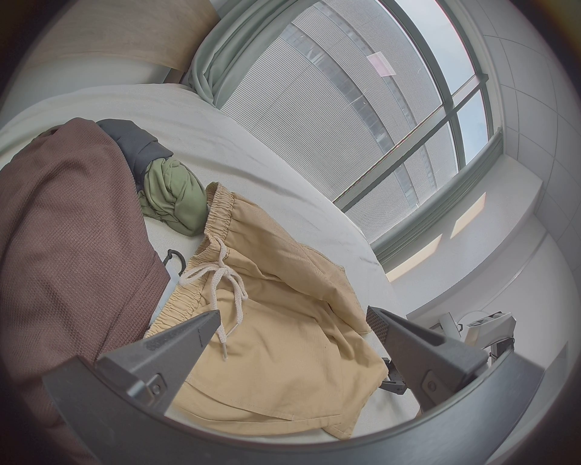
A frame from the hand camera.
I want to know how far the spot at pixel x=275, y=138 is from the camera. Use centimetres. The depth is 107.1 cm.
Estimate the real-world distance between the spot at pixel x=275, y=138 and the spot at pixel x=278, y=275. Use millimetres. Roughly 1154 mm.
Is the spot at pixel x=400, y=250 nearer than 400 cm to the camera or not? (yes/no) Yes.
